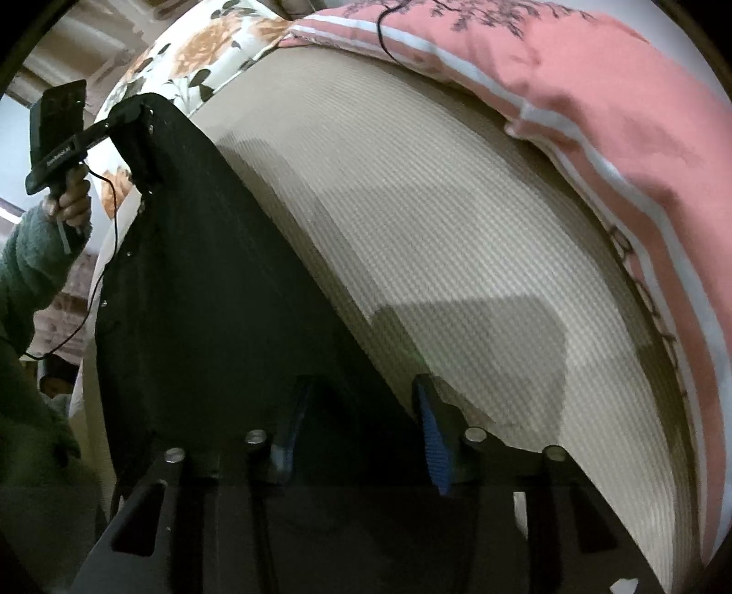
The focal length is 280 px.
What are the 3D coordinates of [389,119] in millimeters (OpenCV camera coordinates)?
(17, -130, 160)

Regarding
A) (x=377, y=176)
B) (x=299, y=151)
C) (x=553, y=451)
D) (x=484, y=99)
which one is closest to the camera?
(x=553, y=451)

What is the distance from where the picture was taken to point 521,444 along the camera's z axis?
3.78 inches

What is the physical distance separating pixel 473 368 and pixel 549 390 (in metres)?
0.036

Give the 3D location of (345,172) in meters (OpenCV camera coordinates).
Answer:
(-0.012, -0.087, 0.163)

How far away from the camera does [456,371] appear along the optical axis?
4.51 inches

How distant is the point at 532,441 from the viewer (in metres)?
0.094

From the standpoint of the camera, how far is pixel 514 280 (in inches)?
4.42

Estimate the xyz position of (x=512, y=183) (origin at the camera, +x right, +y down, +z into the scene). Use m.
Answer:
(0.076, -0.065, 0.120)

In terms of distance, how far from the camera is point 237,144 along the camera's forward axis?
9.30 inches

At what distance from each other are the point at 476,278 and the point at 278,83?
13.14 inches

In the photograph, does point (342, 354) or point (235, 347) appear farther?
point (235, 347)

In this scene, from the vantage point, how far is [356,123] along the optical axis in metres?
0.171

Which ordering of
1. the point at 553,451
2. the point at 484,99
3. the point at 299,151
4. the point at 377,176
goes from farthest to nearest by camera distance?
the point at 299,151, the point at 377,176, the point at 484,99, the point at 553,451

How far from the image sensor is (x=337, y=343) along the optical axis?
5.23 inches

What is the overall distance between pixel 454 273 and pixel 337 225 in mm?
71

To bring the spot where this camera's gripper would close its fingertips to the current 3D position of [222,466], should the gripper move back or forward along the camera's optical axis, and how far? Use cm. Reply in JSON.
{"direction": "back", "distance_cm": 6.7}

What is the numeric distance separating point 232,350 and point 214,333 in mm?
21

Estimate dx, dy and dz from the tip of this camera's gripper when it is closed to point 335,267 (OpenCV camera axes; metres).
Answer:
(-0.017, -0.059, 0.020)

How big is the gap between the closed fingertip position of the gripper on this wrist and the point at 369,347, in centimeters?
1.9

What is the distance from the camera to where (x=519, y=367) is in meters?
0.104

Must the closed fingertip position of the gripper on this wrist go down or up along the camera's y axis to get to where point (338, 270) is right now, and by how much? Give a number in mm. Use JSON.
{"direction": "up", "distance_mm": 57}

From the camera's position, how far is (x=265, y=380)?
0.498 feet

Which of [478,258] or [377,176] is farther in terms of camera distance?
[377,176]

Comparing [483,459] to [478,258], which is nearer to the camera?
[483,459]

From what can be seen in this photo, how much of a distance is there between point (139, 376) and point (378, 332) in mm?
212

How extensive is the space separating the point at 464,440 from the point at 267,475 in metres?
0.058
